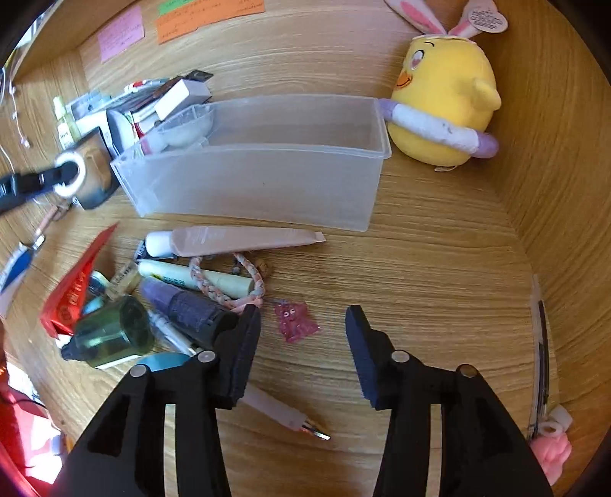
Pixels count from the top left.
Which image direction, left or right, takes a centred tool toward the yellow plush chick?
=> right
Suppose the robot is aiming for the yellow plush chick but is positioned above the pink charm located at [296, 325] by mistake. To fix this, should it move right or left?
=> right
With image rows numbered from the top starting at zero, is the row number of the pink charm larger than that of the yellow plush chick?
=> yes
